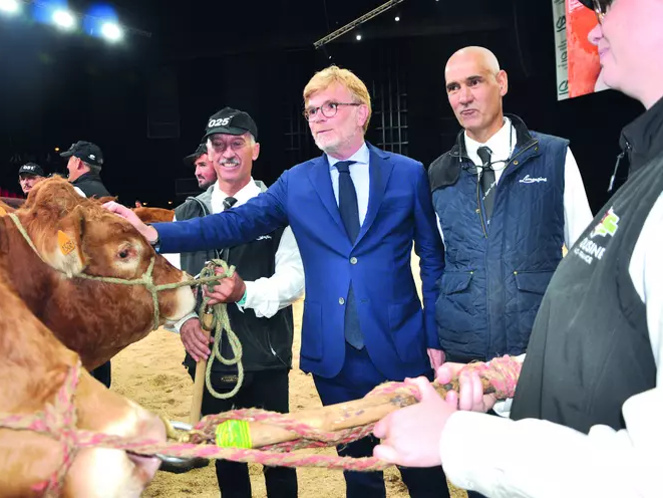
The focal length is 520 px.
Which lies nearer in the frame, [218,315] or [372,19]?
[218,315]

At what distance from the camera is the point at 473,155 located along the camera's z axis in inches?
86.2

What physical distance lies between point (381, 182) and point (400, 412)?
4.62ft

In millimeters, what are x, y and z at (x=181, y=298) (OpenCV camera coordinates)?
(-557, 184, 1901)

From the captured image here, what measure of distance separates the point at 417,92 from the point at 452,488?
38.3ft

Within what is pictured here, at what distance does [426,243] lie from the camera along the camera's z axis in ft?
7.38

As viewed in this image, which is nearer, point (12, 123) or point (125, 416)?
point (125, 416)

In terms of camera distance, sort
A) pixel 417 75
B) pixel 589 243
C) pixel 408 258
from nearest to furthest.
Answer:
pixel 589 243, pixel 408 258, pixel 417 75

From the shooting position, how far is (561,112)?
11556mm

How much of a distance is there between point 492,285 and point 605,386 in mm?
1299

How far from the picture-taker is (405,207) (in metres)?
2.15

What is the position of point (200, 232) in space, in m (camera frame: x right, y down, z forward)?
(-0.55, -0.07, 2.17)

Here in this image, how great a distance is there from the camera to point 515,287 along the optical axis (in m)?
1.98

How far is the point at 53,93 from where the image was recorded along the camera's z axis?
475 inches

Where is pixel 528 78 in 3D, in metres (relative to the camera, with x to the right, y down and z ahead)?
(4.32, -3.73, 11.40)

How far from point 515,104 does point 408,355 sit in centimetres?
1088

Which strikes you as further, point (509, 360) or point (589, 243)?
point (509, 360)

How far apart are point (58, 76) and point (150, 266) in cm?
1234

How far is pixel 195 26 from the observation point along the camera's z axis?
11180 millimetres

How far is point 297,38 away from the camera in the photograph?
39.8 feet

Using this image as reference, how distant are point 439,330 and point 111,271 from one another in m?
1.28

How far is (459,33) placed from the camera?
11791 millimetres

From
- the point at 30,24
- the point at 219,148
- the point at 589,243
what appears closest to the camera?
the point at 589,243
